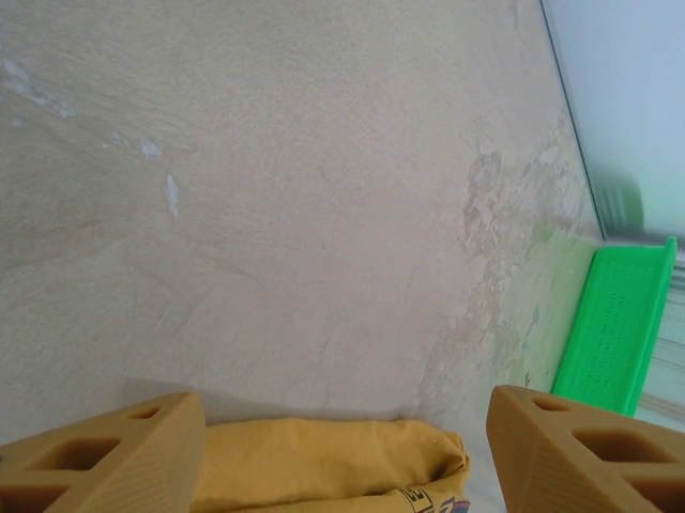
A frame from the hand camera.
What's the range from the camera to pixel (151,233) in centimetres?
13.6 centimeters.

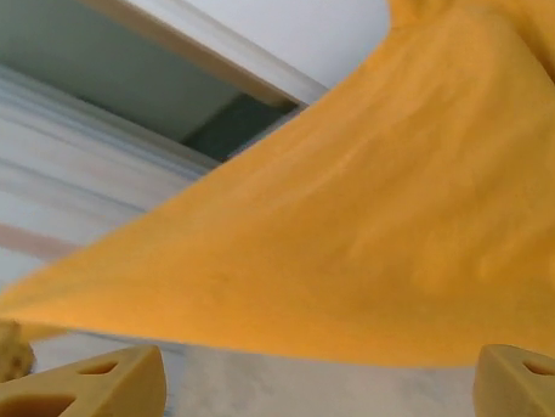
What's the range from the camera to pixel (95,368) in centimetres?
8.6 centimeters.

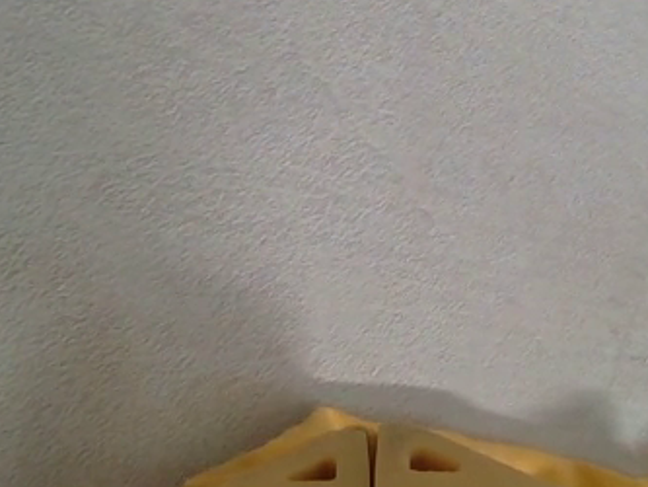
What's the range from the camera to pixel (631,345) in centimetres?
22.1 centimeters.

